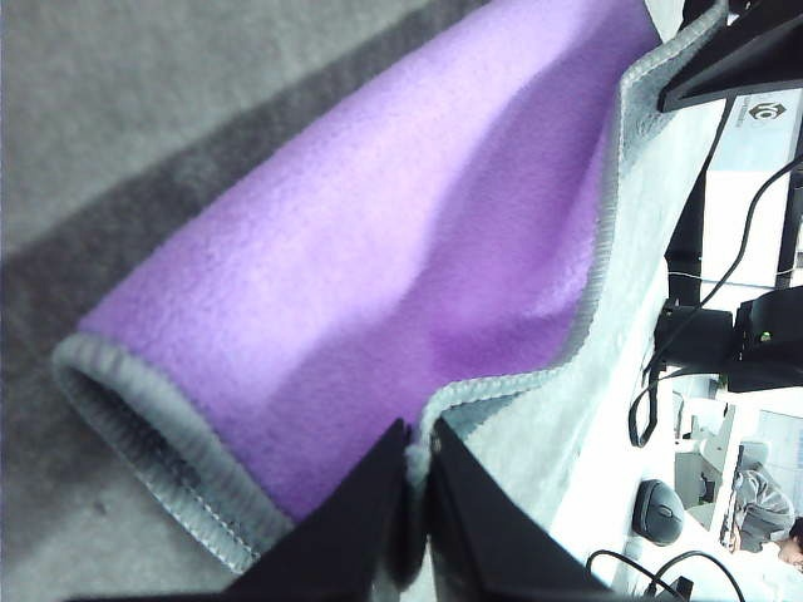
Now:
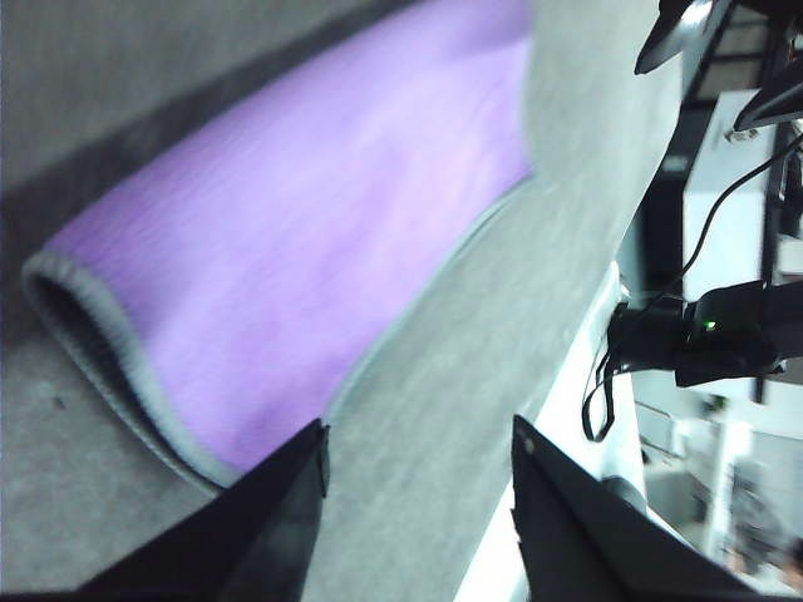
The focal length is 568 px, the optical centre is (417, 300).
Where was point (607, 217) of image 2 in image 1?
[661, 211]
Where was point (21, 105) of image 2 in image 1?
[46, 136]
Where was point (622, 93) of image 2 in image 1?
hidden
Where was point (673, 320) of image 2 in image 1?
[723, 325]
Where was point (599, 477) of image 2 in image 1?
[635, 480]
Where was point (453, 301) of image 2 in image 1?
hidden
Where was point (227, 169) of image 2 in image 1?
[307, 210]
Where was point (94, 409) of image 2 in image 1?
[142, 508]
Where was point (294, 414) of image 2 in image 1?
hidden
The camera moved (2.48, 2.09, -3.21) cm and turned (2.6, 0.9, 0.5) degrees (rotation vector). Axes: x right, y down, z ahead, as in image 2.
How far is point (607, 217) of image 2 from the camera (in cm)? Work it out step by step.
Same point in image 1: (661, 211)
Lens distortion: small
Corrected for the turn = (661, 211) rotated by (-2.6, -0.9, -0.5) degrees = (648, 236)
Disparity in x = 648 - 607 = 41 px
Pixels from centre = 648 - 417 = 231 px
Depth = (focal length * move right - pixels from centre * move ahead) / disparity = (568 * 2.48 - 231 * (-3.21)) / 41 = (1408.64 - (-741.51)) / 41 = 2150.15 / 41 = 52.4 cm
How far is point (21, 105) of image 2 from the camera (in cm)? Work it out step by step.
Same point in image 1: (46, 136)
Lens distortion: small
Corrected for the turn = (46, 136) rotated by (-2.6, -0.9, -0.5) degrees = (36, 165)
Disparity in y = 165 - 105 = 60 px
Pixels from centre = 165 - 300 = -135 px
Depth = (focal length * move down - pixels from centre * move ahead) / disparity = (568 * 2.09 - (-135) * (-3.21)) / 60 = (1187.12 - 433.35) / 60 = 753.77 / 60 = 12.6 cm
